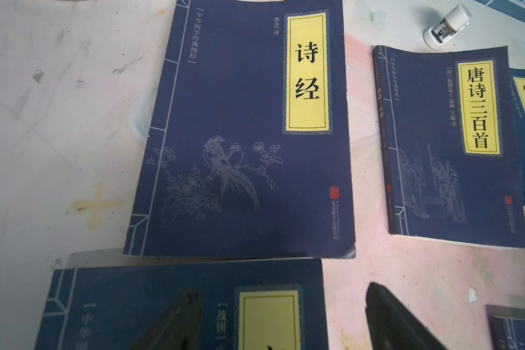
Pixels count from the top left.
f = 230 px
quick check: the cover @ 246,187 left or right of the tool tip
left
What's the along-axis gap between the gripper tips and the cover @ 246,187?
approx. 2.3 inches
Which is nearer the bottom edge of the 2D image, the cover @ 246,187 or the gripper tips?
the gripper tips
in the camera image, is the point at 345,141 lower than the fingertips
no
